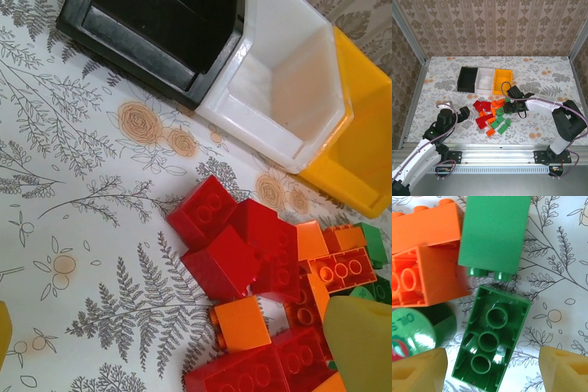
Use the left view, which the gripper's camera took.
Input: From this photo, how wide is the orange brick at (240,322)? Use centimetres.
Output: I'd put it at 2.9 centimetres.
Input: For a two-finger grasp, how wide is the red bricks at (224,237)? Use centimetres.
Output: It measures about 4.8 centimetres.
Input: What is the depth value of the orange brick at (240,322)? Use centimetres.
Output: I'd estimate 21.1 centimetres.
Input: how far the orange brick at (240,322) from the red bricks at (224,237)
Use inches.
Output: Around 2.3 inches, point to point.
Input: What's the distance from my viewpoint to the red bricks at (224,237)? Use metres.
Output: That's 0.218 metres.
